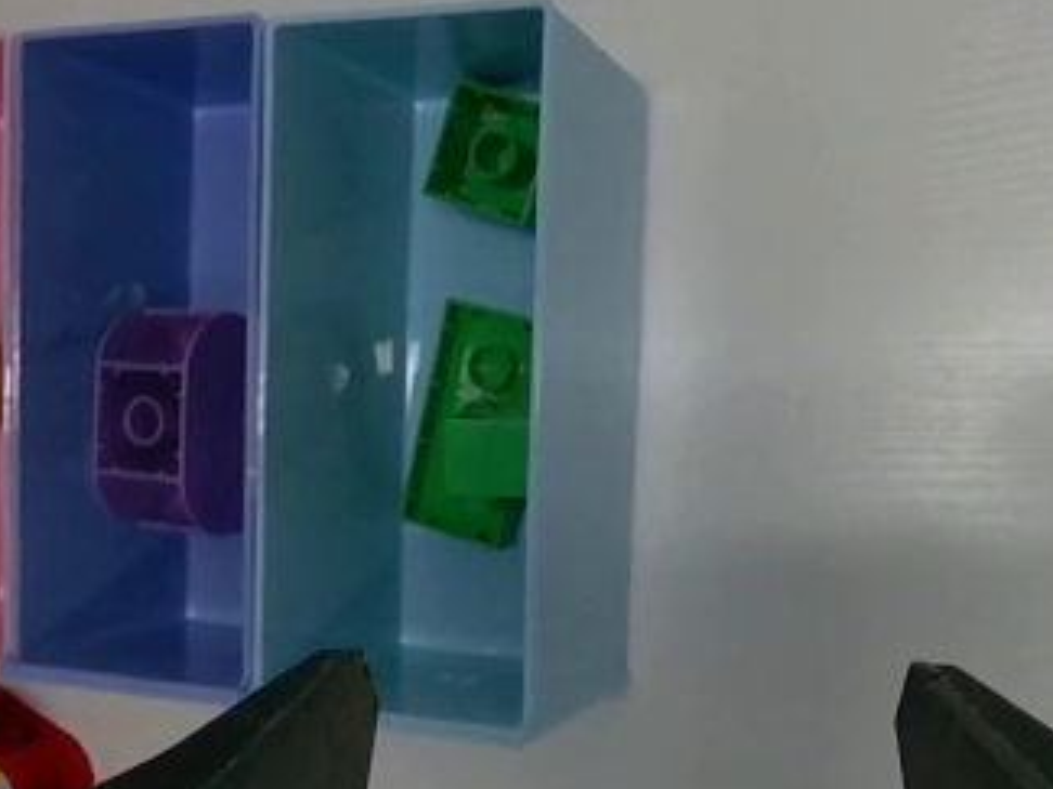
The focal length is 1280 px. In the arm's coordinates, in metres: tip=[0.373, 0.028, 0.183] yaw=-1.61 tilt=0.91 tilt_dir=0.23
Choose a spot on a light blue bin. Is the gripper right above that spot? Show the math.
Light blue bin: pixel (485, 641)
Going straight down, the gripper lands at: (880, 587)
Gap right in the picture ~ -0.112 m
Gap up in the picture ~ -0.017 m
Picture right, in the arm's axes = (cos(yaw), sin(yaw)) = (cos(-1.61), sin(-1.61)) = (-0.039, -0.999)
Picture up, in the arm's axes = (-sin(yaw), cos(yaw)) = (0.999, -0.039)
Move = gap right * picture right + gap up * picture up = -0.112 * (-0.039, -0.999) + (-0.017) * (0.999, -0.039) = (-0.013, 0.113) m
Goal = tip + move = (0.373, 0.028) + (-0.013, 0.113) = (0.360, 0.141) m
Length of the move = sqrt((-0.013)**2 + 0.113**2) = 0.114 m
Lined up (within 0.02 m)? 0.114 >= 0.02, so no
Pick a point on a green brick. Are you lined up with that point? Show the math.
Green brick: pixel (485, 160)
Going straight down, the gripper lands at: (880, 587)
Gap right in the picture ~ -0.102 m
Gap up in the picture ~ 0.115 m
Picture right, in the arm's axes = (cos(yaw), sin(yaw)) = (cos(-1.61), sin(-1.61)) = (-0.039, -0.999)
Picture up, in the arm's axes = (-sin(yaw), cos(yaw)) = (0.999, -0.039)
Move = gap right * picture right + gap up * picture up = -0.102 * (-0.039, -0.999) + 0.115 * (0.999, -0.039) = (0.119, 0.097) m
Goal = tip + move = (0.373, 0.028) + (0.119, 0.097) = (0.492, 0.125) m
Length of the move = sqrt(0.119**2 + 0.097**2) = 0.154 m
Lined up (within 0.02 m)? 0.154 >= 0.02, so no
